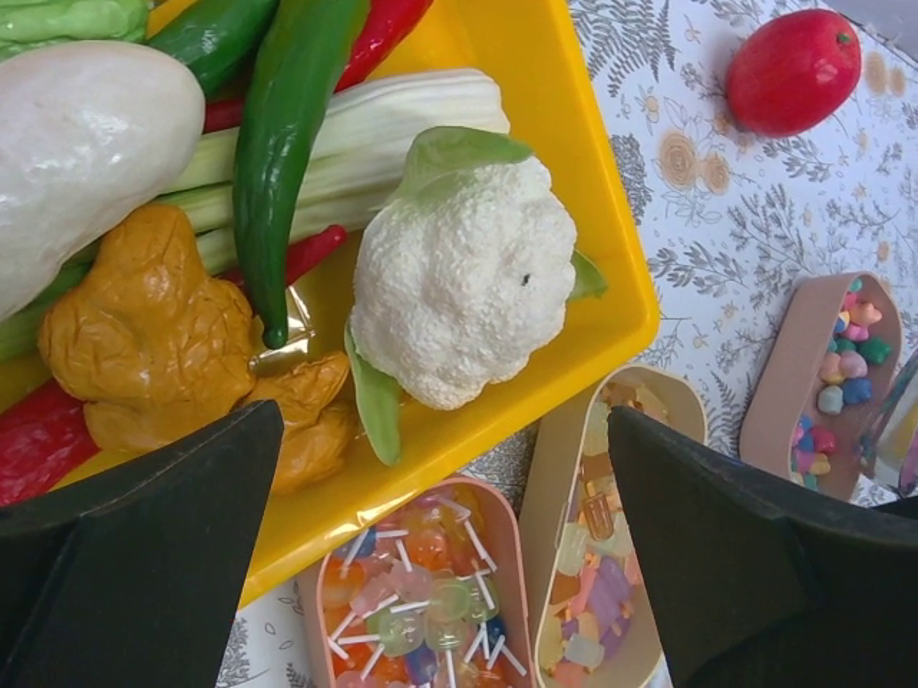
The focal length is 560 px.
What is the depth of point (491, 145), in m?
0.176
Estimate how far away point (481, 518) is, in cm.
28.6
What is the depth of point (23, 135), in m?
0.146
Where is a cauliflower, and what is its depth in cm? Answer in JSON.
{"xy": [466, 273], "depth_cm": 20.8}
